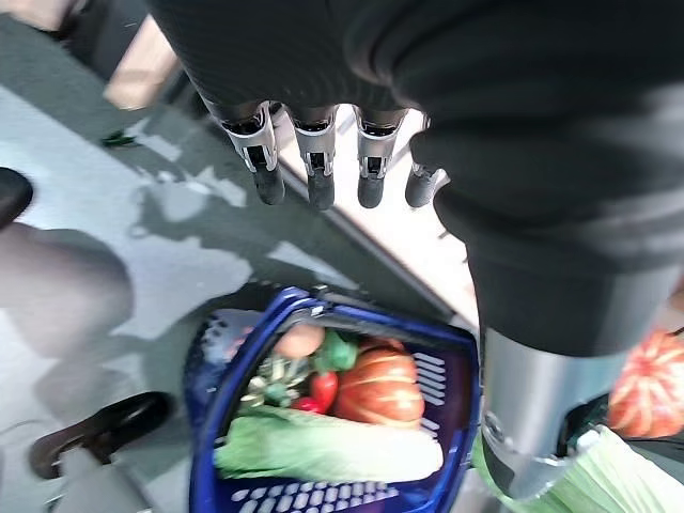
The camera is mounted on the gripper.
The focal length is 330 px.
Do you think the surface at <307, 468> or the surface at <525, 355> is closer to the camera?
the surface at <525, 355>
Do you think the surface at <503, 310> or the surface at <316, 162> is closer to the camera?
the surface at <503, 310>
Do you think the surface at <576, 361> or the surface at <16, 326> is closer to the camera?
the surface at <576, 361>
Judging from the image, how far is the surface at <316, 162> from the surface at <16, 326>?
approx. 25.4 inches
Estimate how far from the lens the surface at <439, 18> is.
approx. 1.7 inches
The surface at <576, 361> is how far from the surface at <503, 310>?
approx. 0.6 inches
